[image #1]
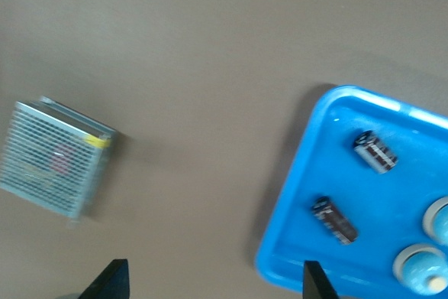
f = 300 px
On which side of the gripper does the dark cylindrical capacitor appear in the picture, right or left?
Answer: right
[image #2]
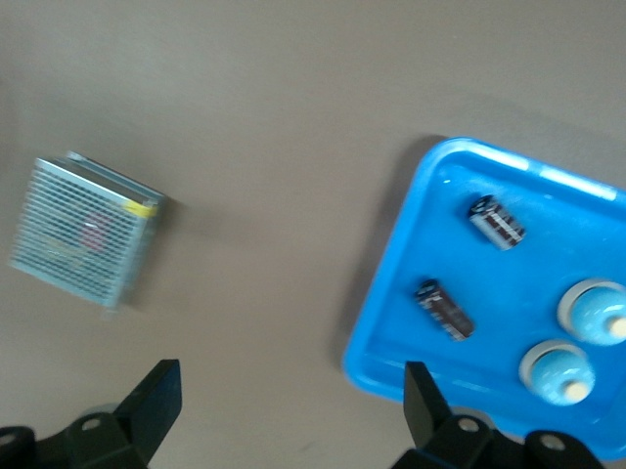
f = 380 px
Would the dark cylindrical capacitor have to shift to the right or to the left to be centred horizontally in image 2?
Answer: left
